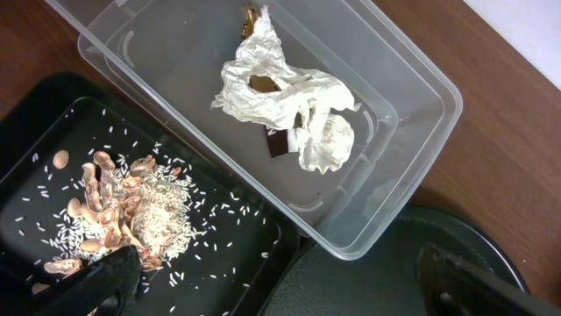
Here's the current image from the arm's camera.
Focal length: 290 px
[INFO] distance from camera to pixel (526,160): 40.1 centimetres.
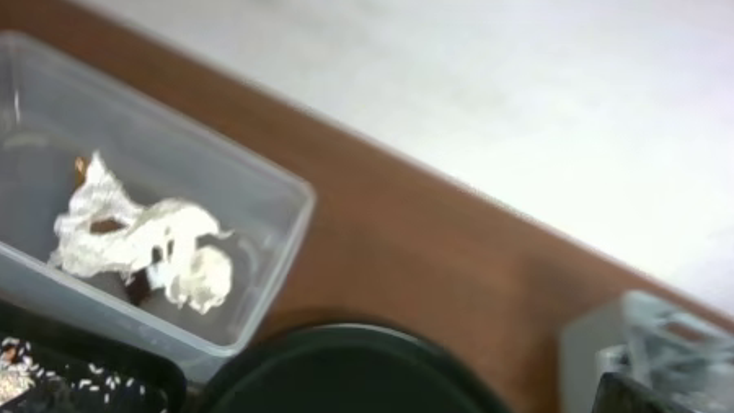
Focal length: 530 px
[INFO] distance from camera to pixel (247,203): 53.3 centimetres.
